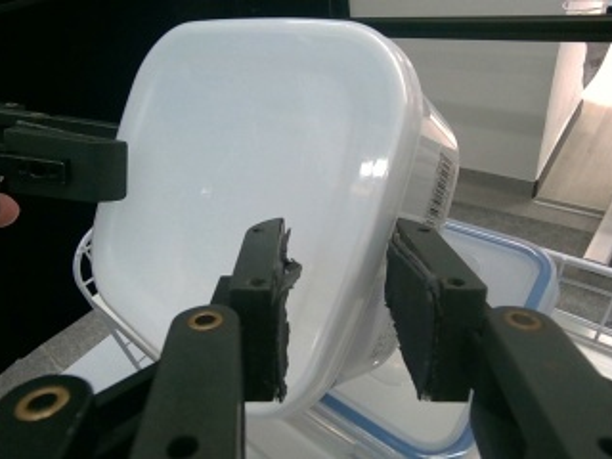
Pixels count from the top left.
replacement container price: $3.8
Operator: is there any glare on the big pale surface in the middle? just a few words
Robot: yes, a small bright reflection
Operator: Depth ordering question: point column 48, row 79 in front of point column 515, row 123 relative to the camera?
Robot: yes
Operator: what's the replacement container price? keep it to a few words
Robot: $3.8
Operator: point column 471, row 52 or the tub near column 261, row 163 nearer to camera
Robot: tub near column 261, row 163
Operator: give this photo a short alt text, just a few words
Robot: gripper jaws at a white plastic container
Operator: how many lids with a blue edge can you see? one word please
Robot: one
